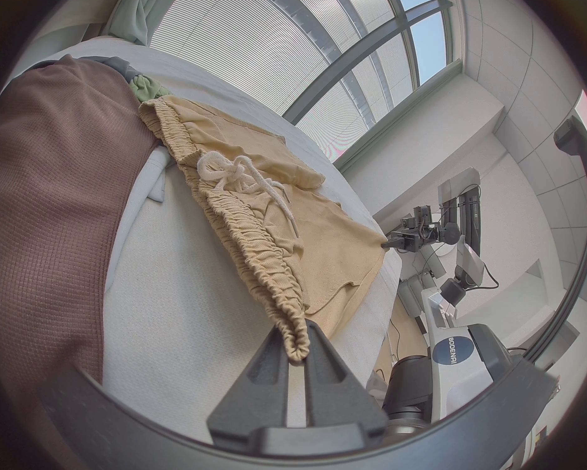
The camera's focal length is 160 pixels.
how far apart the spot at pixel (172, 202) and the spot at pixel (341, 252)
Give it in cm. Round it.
Roughly 26 centimetres in a straight line.
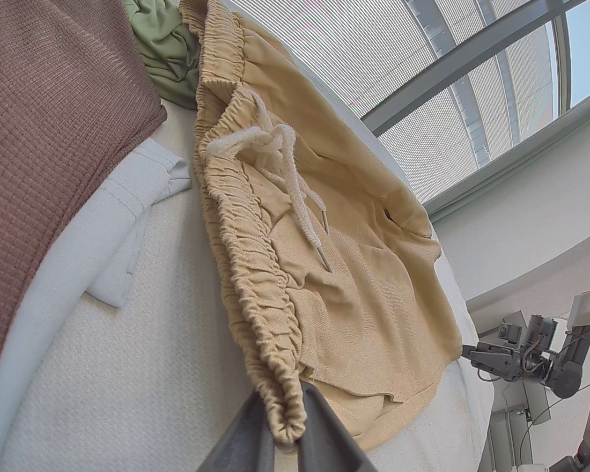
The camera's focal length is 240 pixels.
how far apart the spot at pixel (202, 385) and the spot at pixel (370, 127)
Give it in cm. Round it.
Roughly 159 centimetres in a straight line.
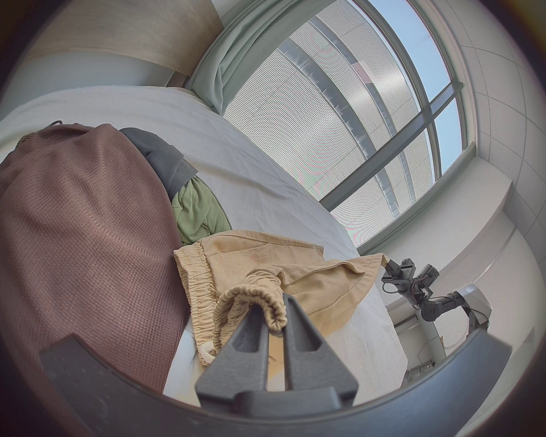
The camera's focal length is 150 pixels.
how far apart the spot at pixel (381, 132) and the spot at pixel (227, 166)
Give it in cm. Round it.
Roughly 152 centimetres in a straight line.
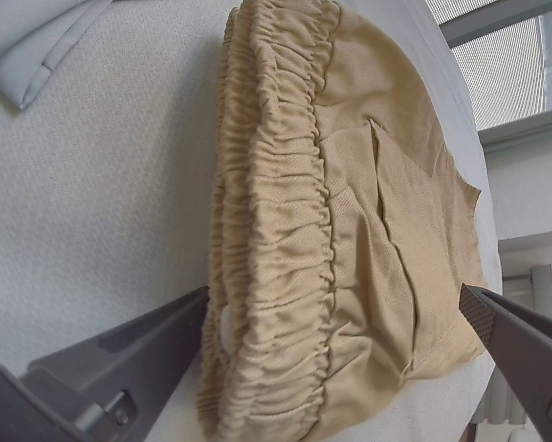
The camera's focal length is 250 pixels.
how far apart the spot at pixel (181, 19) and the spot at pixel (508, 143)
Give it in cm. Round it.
Roughly 225 centimetres in a straight line.
